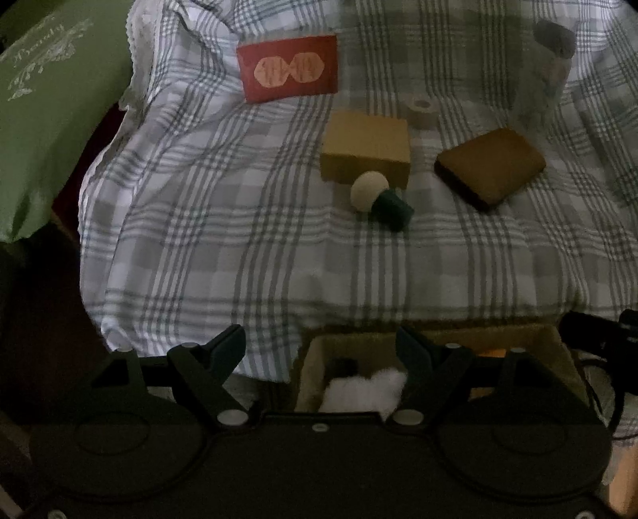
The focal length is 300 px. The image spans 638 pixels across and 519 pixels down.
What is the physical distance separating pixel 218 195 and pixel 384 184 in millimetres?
163

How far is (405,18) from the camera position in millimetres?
318

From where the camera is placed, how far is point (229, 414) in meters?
0.062

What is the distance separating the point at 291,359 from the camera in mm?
228

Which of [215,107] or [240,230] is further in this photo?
[215,107]

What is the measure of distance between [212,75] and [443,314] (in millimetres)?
447

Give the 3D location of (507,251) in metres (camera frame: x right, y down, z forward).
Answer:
(0.162, -0.008, 0.224)

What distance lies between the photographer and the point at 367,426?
6.0 centimetres

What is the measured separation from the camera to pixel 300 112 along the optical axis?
36.6 centimetres

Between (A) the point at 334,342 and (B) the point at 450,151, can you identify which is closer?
(A) the point at 334,342

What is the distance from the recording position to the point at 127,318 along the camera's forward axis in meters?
0.225

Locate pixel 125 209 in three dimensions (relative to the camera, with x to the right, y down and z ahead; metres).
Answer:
(-0.232, -0.061, 0.292)

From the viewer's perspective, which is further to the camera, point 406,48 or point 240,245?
point 406,48

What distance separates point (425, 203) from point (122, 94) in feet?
1.352

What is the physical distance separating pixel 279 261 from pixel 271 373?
0.304 feet

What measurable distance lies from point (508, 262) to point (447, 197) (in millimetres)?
88

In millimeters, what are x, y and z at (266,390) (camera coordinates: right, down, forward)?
(-48, 112, 238)

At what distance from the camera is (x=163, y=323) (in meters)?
0.229

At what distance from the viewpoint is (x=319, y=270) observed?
230 mm

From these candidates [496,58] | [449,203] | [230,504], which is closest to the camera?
[230,504]

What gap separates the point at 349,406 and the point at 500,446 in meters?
0.141

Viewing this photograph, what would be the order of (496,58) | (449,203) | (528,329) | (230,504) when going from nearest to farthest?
(230,504), (528,329), (449,203), (496,58)

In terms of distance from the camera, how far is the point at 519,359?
79 millimetres
